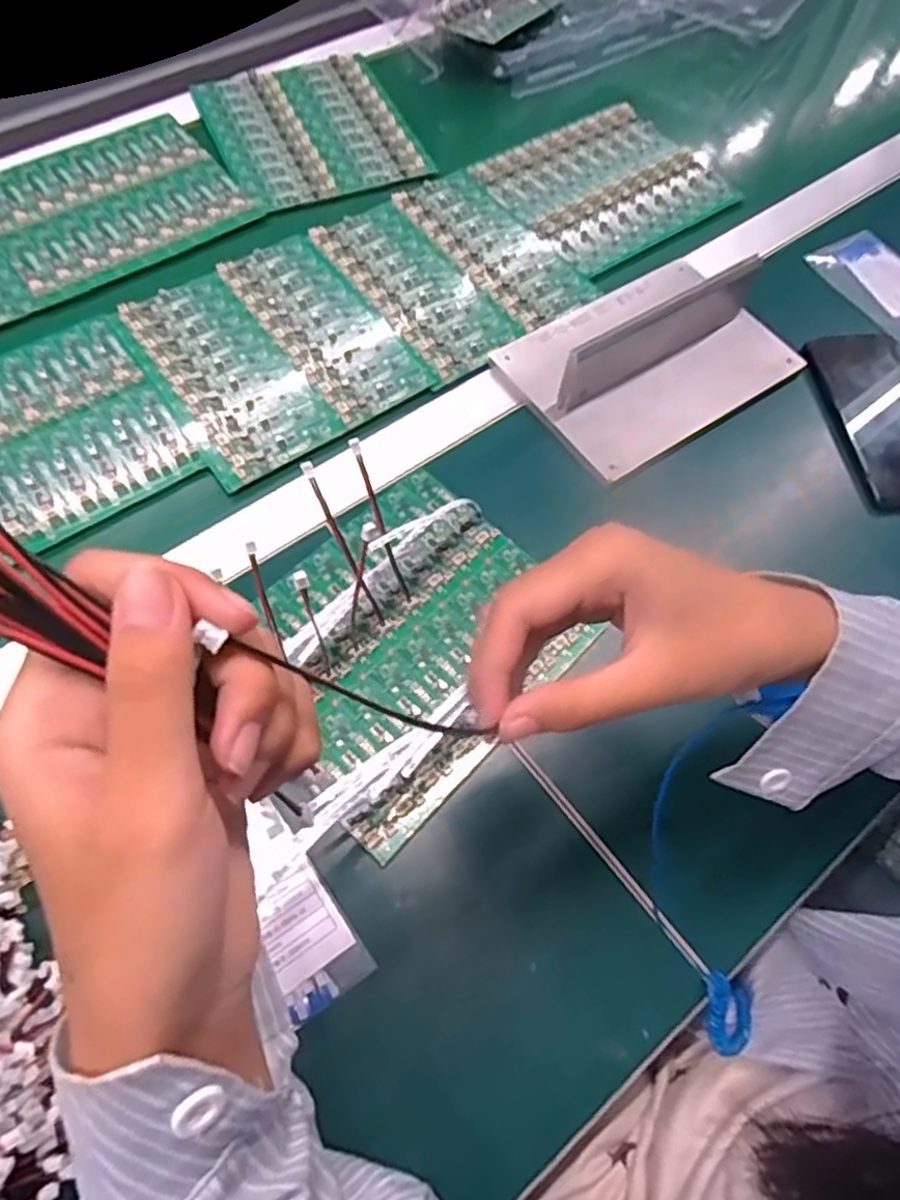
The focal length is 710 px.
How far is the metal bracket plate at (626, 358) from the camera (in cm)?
51.1
